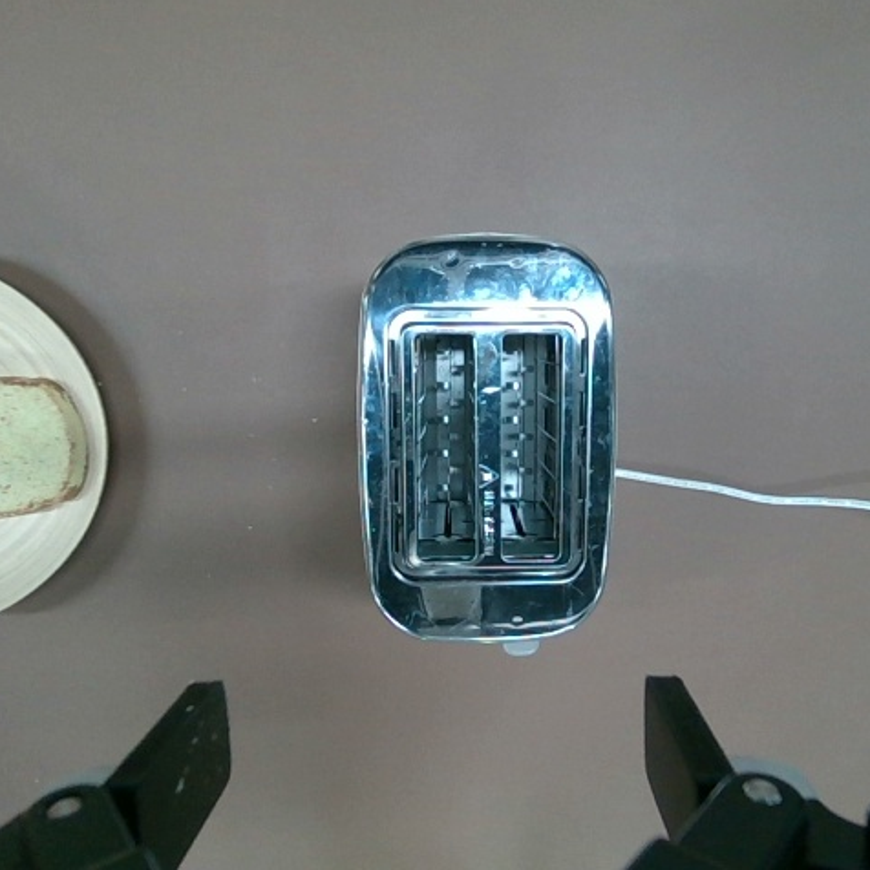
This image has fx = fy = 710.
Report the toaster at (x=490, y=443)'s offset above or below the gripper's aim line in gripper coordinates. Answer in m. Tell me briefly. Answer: The gripper should go 0.024 meters up.
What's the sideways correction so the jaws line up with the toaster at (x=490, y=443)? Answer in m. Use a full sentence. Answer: The left-right offset of the toaster at (x=490, y=443) with respect to the end effector is 0.018 meters right.
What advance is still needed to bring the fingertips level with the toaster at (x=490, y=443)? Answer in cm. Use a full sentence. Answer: In the pointing direction, the distance still to close between the jaws and the toaster at (x=490, y=443) is 26.7 centimeters.
